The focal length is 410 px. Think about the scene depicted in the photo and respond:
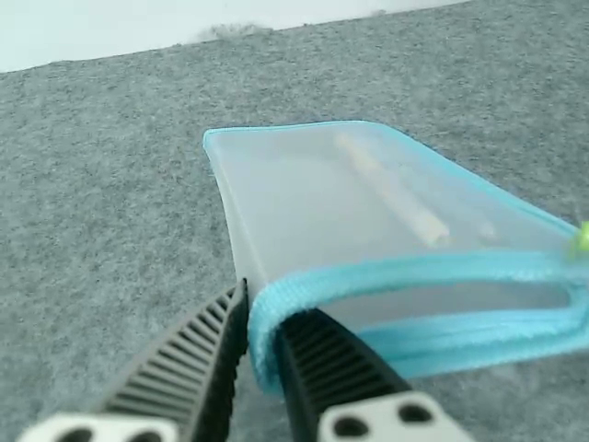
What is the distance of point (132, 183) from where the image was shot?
0.283 meters

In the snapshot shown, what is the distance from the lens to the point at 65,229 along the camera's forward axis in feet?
0.853

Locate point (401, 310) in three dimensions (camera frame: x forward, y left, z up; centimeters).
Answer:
(19.1, -5.0, -4.0)

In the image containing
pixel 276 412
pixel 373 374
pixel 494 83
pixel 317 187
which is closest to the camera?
pixel 373 374

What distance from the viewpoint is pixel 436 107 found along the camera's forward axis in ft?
1.088

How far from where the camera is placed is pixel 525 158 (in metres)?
0.291

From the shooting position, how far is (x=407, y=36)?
40.3 centimetres

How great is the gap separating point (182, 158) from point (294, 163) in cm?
9.6

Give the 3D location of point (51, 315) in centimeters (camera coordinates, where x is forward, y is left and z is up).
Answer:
(22.4, 13.0, -5.0)

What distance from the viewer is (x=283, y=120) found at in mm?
324

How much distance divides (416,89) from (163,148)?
210 millimetres

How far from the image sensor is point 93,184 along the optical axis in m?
0.283

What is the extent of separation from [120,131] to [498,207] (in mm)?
269

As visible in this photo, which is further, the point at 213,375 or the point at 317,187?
the point at 317,187

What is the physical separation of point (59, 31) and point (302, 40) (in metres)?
0.217

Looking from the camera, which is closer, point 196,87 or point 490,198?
point 490,198

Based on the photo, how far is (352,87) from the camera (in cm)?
35.2

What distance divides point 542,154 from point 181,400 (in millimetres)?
301

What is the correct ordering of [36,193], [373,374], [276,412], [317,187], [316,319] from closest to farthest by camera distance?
[373,374] < [316,319] < [276,412] < [317,187] < [36,193]

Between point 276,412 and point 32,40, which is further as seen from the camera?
point 32,40

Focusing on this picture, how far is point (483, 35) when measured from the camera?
0.400 metres

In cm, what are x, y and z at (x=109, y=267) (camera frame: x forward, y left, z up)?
(24.2, 10.6, -2.6)

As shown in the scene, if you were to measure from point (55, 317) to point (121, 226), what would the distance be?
0.211ft
